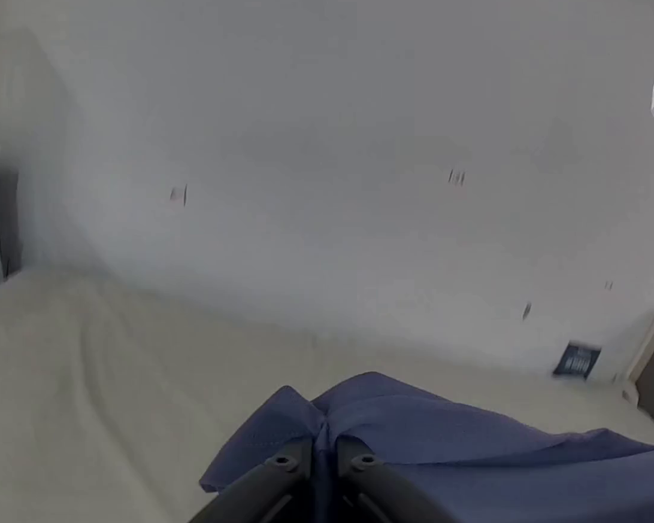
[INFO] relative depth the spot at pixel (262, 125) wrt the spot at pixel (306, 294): -137 mm
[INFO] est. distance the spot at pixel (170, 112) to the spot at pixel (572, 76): 1031 mm
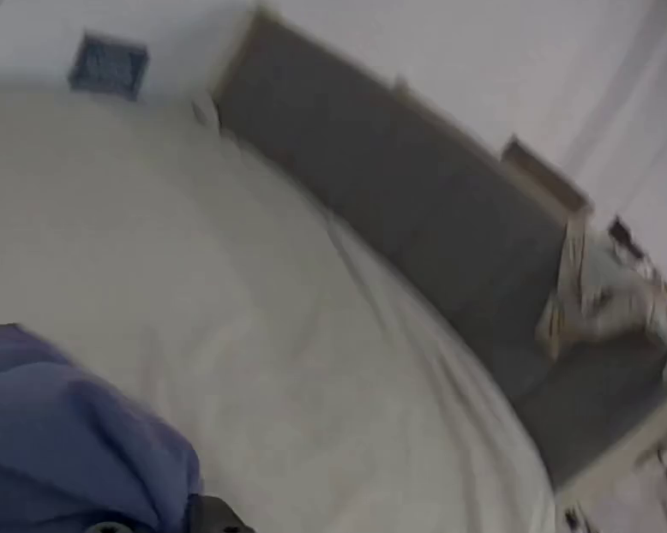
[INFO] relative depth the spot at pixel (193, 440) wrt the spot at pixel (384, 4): -1081 mm
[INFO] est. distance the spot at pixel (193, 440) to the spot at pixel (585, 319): 550 mm
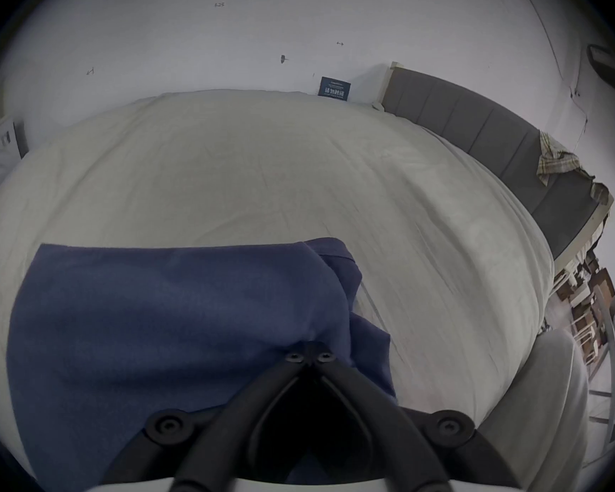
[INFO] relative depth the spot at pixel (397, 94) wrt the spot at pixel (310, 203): 715 mm
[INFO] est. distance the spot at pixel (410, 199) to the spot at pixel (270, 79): 961 mm
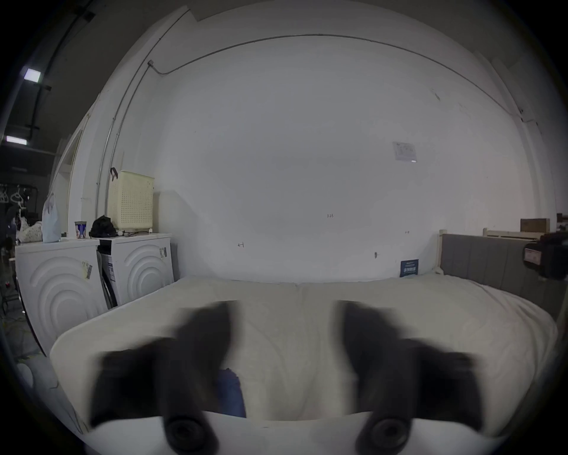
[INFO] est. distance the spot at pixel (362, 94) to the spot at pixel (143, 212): 2125 mm
